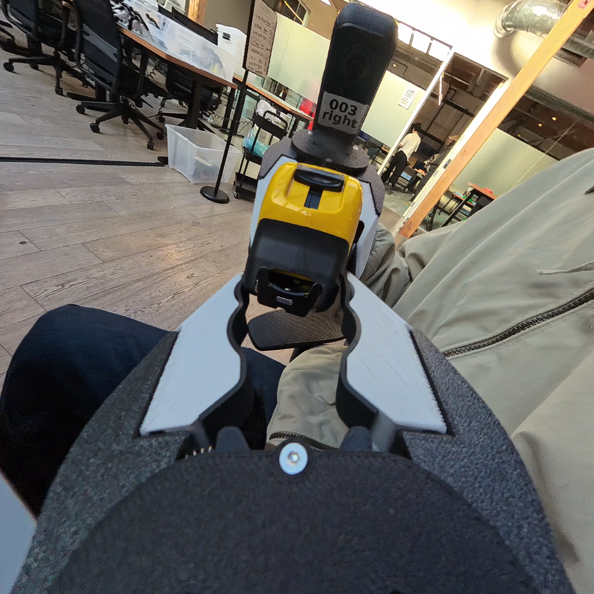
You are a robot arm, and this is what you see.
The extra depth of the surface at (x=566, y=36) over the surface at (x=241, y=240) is 2.3 feet.
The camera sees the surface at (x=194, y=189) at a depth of 6.9 feet.
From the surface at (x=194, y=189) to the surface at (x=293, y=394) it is 7.3 feet.
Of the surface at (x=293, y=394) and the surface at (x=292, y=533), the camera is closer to the surface at (x=292, y=533).
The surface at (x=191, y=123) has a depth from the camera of 7.2 feet.
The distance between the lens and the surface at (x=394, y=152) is 15.4 feet.
